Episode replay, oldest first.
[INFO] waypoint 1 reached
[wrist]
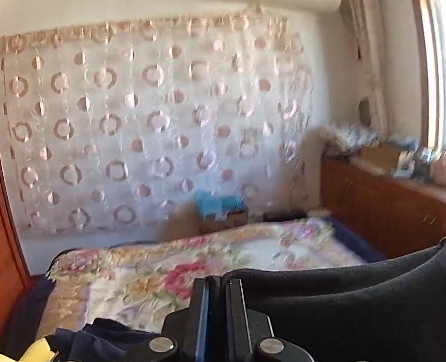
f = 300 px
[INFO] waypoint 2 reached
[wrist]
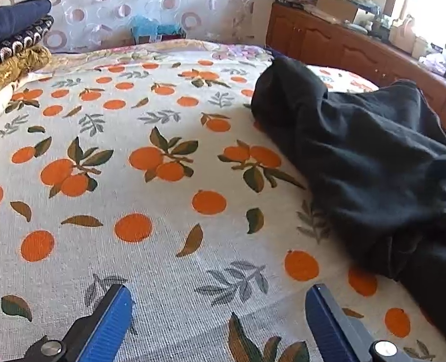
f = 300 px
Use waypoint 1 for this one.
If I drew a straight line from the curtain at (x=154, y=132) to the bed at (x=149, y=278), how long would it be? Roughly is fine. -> 1.1 meters
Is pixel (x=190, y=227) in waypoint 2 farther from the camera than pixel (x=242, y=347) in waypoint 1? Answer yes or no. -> yes
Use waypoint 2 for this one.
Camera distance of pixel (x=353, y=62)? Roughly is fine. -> 1.5 meters
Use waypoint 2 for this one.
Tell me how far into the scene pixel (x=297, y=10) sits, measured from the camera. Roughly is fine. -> 1.8 meters
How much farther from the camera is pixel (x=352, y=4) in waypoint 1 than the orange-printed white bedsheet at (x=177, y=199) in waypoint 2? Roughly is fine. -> 1.8 meters
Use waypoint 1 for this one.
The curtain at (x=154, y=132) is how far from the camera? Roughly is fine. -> 1.9 meters
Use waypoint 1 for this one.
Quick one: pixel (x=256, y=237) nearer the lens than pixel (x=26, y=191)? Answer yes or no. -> yes
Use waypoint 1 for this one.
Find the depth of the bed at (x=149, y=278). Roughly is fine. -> 1.1 meters
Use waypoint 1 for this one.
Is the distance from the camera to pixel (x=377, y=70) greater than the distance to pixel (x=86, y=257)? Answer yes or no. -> yes
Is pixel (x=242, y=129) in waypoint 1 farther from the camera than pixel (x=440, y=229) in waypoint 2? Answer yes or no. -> yes
